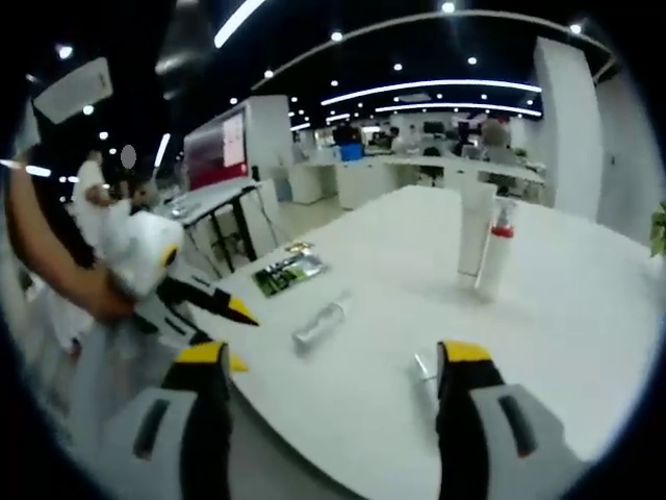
Checking: how far is point (262,254) from my camera right now? Use a full sentence.
The z-distance from the camera to point (262,254) is 214.3 centimetres.
What's the range from the camera to point (509,158)? Use a full sentence.
The scene depth at point (509,158) is 233.4 centimetres.
Tell me the distance from the camera to point (418,388). Use a full sentence.
From the lens, point (418,388) is about 19.5 centimetres away.
From where this photo was taken, how far away is point (363,284)? Use a full sentence.
The depth of point (363,284) is 39.5 centimetres.
